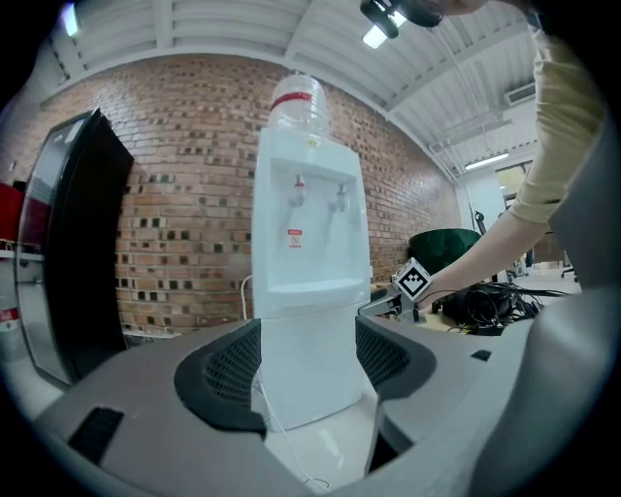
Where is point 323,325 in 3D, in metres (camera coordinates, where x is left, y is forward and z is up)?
(-0.038, 0.323, -0.189)

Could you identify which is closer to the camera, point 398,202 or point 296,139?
point 296,139

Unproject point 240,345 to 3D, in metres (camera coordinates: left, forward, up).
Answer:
(0.037, 0.067, -0.054)

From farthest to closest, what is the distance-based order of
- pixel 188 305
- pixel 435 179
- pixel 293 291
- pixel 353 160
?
1. pixel 435 179
2. pixel 188 305
3. pixel 353 160
4. pixel 293 291

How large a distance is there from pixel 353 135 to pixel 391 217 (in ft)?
2.85

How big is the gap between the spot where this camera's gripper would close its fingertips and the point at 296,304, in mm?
196

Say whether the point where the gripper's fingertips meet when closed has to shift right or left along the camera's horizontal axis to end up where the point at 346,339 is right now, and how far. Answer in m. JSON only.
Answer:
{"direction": "right", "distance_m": 0.097}

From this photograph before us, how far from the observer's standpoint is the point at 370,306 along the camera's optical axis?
338 millimetres

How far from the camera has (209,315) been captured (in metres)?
0.61

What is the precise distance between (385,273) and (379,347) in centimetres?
128.7

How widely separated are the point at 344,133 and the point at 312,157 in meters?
1.16

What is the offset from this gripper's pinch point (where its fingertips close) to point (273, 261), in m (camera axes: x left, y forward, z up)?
(0.080, 0.192, 0.021)

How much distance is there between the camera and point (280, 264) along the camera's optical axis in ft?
1.03

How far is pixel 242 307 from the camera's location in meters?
0.68

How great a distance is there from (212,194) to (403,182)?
1853 mm

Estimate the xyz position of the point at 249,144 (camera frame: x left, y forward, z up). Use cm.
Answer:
(35.1, 75.2, 62.2)

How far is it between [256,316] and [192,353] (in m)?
0.25

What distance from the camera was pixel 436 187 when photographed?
2083 millimetres

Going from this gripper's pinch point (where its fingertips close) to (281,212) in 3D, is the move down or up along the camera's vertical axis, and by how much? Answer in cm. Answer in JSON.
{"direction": "up", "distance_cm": 13.1}

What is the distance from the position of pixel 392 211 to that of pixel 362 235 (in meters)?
1.18

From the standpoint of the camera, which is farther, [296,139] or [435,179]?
[435,179]

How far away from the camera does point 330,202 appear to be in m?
0.37

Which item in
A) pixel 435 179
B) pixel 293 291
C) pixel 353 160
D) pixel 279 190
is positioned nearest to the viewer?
pixel 293 291

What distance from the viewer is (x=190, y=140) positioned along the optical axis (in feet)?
1.95

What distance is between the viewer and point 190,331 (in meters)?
0.55

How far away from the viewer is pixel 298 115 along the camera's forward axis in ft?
1.31

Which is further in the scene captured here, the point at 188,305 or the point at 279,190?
the point at 188,305
